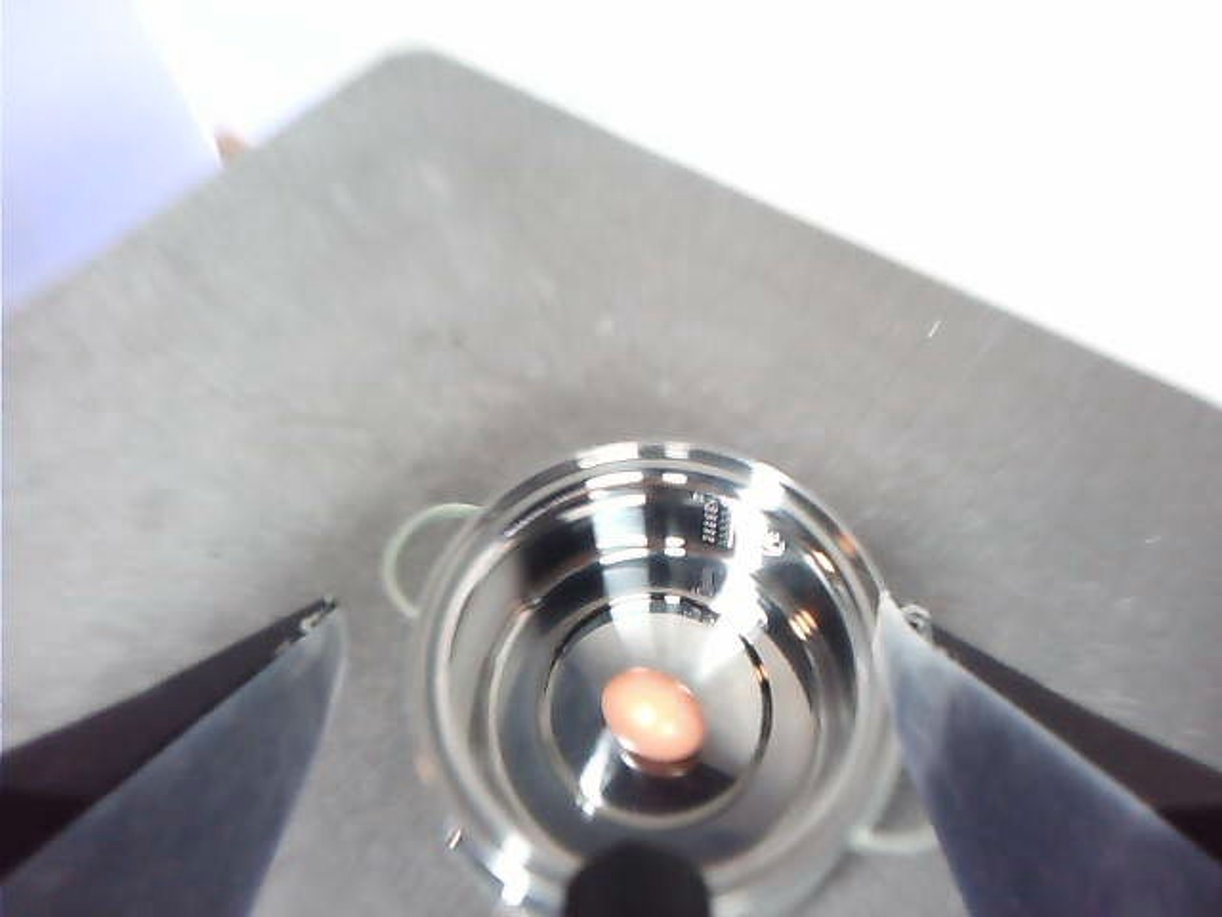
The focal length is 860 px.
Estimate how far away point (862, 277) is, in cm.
69.8
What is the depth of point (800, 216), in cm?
73.9
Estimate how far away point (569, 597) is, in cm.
47.0
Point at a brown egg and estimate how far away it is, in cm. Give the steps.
Location: (652, 711)
Edges: (614, 676), (693, 756)
Span in pixels = sqrt((693 - 614)**2 + (756 - 676)**2) = 112 px
Physical span ~ 6.3 cm
Depth = focal length * physical span / span in pixels = 860 * 6.3 / 112 = 48.4 cm
